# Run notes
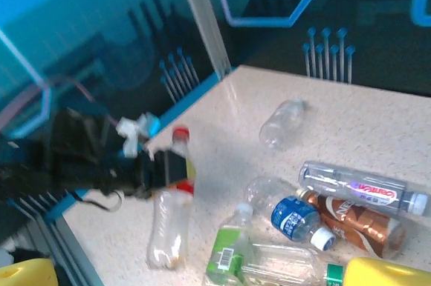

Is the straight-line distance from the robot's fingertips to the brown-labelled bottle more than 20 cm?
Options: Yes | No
Yes
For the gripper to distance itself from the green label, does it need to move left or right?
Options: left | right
left
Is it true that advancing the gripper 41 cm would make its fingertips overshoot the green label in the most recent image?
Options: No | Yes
Yes
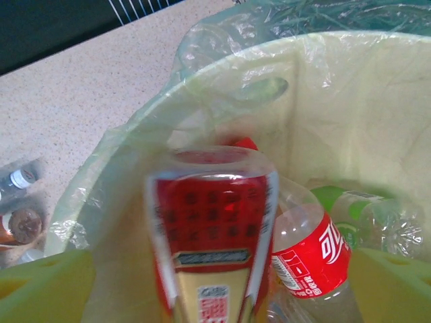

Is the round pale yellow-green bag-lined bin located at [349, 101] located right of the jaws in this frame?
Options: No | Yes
Yes
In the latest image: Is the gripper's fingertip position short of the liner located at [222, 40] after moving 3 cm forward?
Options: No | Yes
Yes
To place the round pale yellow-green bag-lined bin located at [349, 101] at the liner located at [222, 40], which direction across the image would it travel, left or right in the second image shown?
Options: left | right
left
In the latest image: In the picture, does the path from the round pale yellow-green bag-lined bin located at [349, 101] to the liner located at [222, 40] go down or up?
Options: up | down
up
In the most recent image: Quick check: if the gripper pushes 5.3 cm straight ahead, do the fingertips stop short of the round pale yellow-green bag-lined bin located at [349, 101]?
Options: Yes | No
Yes
